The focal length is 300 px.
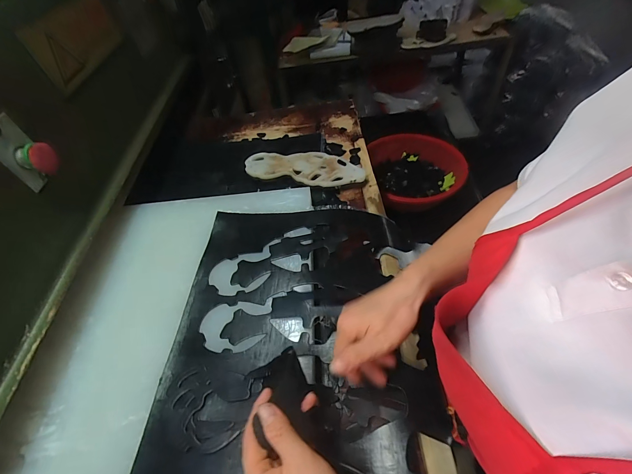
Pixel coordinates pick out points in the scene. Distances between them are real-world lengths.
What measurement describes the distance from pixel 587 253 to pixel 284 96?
1750mm

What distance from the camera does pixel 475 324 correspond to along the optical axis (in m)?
0.246

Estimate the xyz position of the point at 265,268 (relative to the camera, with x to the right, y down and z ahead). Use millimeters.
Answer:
(-84, 52, 495)

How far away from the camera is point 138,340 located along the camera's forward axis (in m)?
0.435

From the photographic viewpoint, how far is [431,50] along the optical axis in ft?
4.882

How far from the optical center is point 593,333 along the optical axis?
176 mm

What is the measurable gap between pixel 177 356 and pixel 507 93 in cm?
188.0

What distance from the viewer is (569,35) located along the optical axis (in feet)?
4.784

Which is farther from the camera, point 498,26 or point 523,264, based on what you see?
point 498,26

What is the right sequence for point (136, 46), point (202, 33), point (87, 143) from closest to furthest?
point (87, 143), point (136, 46), point (202, 33)

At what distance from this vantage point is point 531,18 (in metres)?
1.422

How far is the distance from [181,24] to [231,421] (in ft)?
3.431

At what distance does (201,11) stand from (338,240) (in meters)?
0.924

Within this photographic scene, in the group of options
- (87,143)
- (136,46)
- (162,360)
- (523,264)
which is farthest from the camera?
(136,46)

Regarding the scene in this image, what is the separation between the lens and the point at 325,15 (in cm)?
174.6

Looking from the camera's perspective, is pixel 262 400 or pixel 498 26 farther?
pixel 498 26

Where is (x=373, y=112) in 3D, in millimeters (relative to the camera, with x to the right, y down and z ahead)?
(356, -773, 1864)

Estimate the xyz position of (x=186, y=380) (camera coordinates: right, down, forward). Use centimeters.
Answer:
(-16.9, 18.8, 39.2)

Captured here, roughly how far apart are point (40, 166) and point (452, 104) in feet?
6.217

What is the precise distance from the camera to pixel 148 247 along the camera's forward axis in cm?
54.5

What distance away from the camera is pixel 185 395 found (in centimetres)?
37.9

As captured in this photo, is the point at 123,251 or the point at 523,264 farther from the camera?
the point at 123,251

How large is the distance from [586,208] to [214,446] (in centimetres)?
42.7
